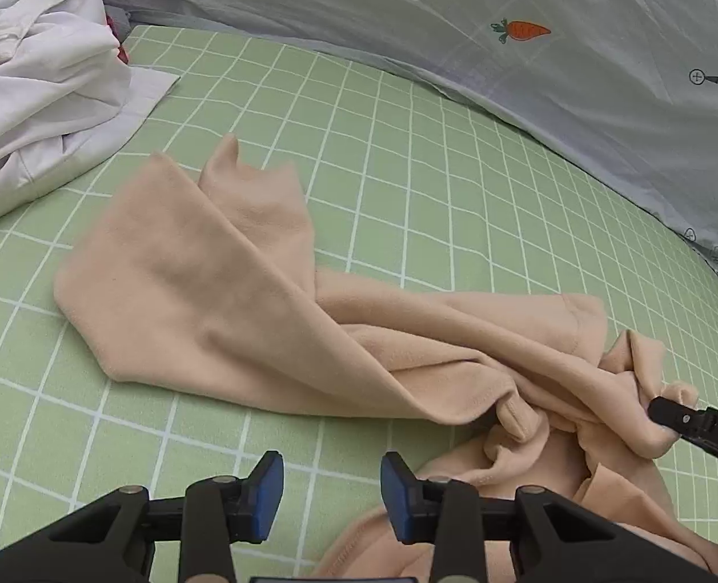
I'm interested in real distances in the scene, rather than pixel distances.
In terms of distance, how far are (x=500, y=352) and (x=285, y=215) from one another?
15.8 cm

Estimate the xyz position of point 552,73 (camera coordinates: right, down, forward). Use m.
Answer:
(0.247, -0.288, 0.460)

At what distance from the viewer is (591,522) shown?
0.233ft

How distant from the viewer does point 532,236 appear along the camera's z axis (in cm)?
38.7

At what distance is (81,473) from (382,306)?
0.184 m

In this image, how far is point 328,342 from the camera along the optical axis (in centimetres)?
19.7

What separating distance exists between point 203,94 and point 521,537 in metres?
0.404

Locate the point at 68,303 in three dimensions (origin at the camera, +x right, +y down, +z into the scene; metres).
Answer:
(-0.164, 0.000, 0.204)

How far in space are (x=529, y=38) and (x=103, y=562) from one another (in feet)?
1.891

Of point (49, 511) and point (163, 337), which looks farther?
point (163, 337)

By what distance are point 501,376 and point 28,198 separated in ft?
1.057

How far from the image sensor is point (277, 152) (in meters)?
0.334

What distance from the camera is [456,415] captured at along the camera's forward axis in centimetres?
19.4

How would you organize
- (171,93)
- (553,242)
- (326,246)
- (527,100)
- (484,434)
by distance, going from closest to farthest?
(484,434)
(326,246)
(171,93)
(553,242)
(527,100)

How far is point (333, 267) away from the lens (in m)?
0.286

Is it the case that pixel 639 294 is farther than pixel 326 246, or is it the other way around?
pixel 639 294

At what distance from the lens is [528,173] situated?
0.453m

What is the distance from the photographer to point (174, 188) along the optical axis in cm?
24.2

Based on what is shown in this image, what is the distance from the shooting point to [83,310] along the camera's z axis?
0.205 meters

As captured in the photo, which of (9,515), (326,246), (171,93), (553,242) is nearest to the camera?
(9,515)

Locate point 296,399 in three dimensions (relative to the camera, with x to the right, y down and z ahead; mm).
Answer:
(-32, 56, 216)

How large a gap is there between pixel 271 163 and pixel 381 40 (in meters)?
0.253
